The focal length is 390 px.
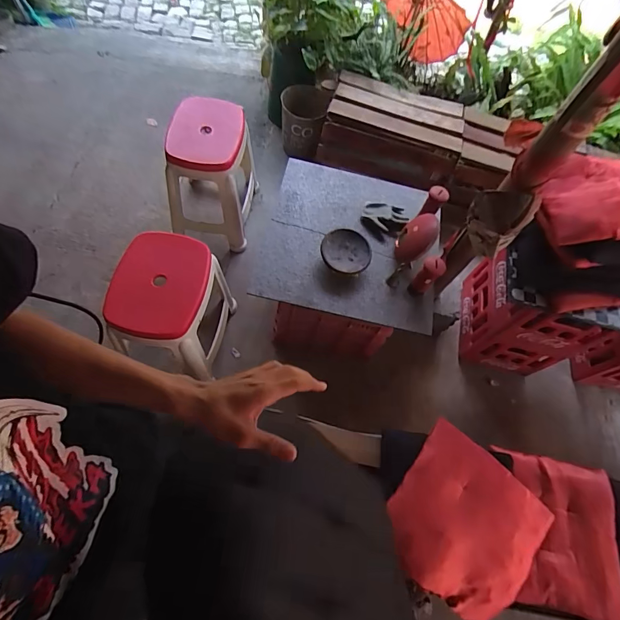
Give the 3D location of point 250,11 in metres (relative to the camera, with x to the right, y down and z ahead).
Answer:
(-0.336, -1.679, 2.200)

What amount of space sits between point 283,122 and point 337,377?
107.9 cm

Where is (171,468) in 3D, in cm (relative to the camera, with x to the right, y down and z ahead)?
(-17.8, 20.3, 50.2)

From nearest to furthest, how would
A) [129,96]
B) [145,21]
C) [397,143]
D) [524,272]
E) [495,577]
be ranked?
[495,577] → [524,272] → [397,143] → [129,96] → [145,21]

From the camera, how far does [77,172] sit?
161.8 centimetres

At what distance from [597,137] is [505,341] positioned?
3.551ft

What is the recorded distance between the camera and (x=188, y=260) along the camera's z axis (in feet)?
3.661

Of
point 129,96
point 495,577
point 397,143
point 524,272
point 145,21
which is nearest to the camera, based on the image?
point 495,577

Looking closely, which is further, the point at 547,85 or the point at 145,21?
the point at 145,21

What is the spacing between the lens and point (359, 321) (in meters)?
1.215

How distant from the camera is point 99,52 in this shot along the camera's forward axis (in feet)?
5.781

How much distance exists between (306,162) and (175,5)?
161.1 cm

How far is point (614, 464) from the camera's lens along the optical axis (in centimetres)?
137.5

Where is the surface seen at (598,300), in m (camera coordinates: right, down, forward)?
(0.824, -0.028, 1.117)

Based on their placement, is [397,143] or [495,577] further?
[397,143]

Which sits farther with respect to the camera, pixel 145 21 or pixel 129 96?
pixel 145 21

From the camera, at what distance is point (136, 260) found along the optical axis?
108.5cm

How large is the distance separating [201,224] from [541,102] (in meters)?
1.556

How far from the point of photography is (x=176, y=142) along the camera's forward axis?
4.141ft

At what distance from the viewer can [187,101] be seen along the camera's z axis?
4.263ft

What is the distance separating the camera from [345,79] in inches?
63.25

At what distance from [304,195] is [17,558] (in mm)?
1192

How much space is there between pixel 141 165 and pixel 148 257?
0.743m
